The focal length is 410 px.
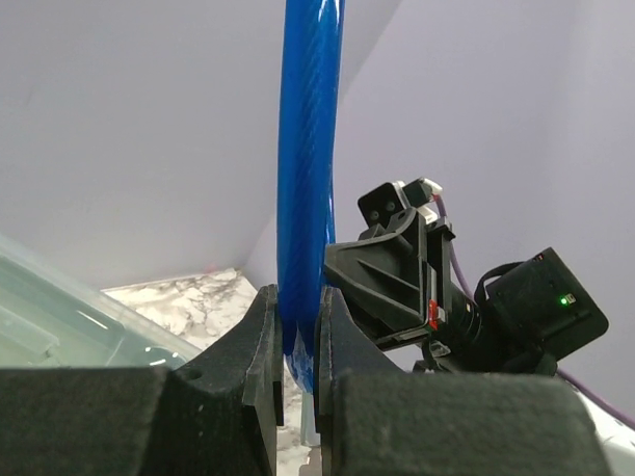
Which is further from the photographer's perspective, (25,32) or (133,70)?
(133,70)

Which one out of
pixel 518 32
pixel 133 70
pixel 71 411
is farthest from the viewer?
pixel 518 32

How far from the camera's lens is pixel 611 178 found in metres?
0.61

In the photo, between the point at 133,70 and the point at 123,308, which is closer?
the point at 123,308

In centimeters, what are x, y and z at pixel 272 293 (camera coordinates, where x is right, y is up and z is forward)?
(-1.4, -1.8, 12.9)

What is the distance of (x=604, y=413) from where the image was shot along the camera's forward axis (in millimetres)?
322

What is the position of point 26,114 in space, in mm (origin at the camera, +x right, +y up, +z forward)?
(-334, 141, 469)

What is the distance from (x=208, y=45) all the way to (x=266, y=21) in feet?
0.34

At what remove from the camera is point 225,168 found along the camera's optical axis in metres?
0.76

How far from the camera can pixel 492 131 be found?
69.9 centimetres

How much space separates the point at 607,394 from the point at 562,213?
0.29m

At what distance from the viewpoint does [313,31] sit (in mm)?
83

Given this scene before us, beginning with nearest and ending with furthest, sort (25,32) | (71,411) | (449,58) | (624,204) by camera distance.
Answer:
(71,411), (25,32), (624,204), (449,58)

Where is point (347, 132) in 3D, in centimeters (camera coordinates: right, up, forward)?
(6.3, 22.0, 85.3)

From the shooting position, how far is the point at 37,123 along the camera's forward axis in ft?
1.58

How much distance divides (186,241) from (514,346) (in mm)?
651

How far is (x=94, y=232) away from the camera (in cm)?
64.0

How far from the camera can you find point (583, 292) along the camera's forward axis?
29.2 cm

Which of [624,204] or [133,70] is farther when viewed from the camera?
[624,204]

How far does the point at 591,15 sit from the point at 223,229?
73.9 cm

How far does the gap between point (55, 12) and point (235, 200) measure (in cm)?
45.2

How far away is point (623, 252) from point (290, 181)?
69.9cm

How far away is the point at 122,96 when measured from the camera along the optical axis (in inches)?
21.00
